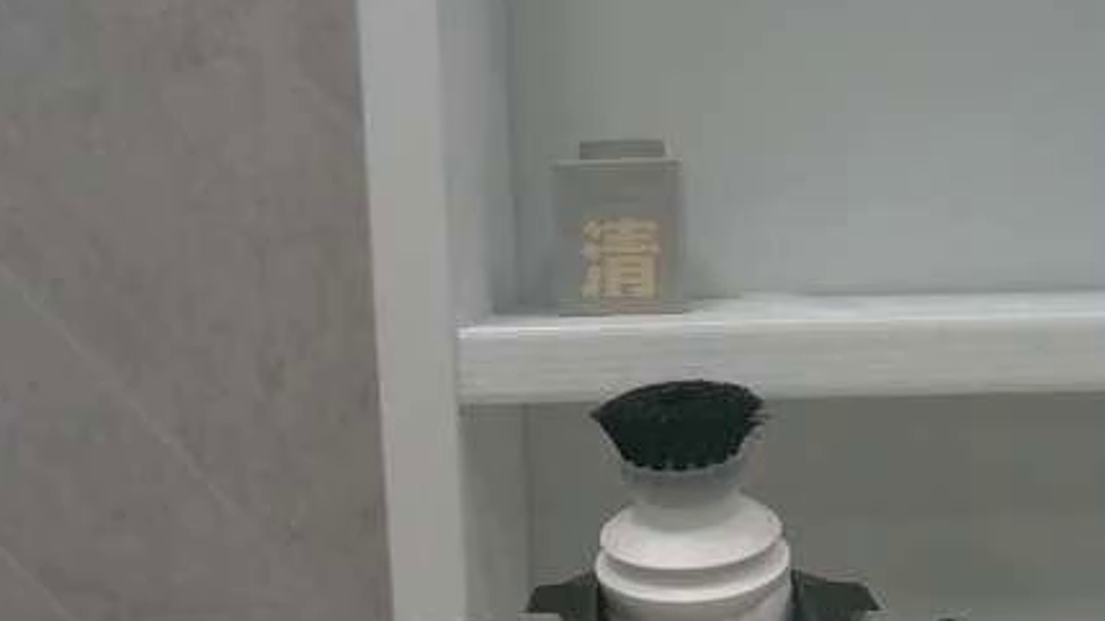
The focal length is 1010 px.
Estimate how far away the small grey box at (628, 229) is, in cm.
26.5
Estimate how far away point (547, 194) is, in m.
0.316
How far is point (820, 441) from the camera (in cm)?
32.7
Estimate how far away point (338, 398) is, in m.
0.334
